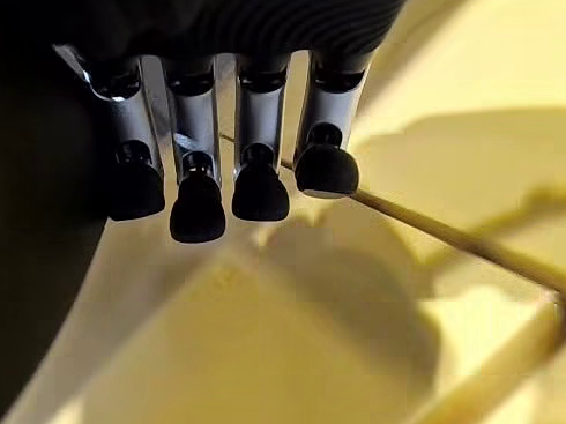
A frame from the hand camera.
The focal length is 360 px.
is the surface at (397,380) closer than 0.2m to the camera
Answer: Yep
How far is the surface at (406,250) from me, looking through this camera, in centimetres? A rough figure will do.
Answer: About 13cm from the camera.
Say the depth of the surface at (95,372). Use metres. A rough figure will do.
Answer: I'd estimate 0.17m.
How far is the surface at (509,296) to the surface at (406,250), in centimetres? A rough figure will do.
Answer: Looks like 3cm.
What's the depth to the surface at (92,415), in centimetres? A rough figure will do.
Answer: Around 16cm.
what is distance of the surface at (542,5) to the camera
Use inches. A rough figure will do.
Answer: I'd say 7in.
